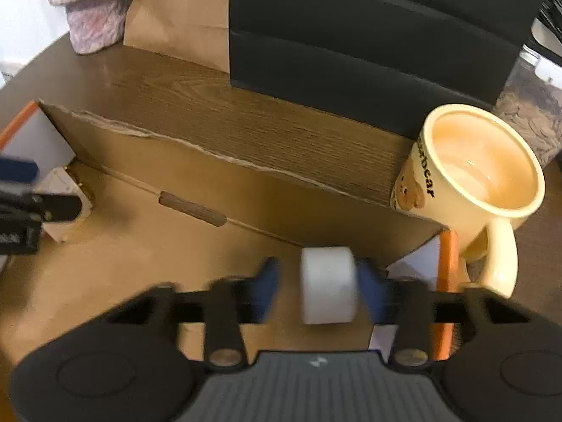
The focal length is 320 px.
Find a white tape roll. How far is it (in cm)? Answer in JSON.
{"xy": [327, 269], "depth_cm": 15.6}
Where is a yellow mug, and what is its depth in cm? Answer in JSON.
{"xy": [471, 175], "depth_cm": 22.9}
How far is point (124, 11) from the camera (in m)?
0.346
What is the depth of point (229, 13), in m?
0.258
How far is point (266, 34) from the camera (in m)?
0.264
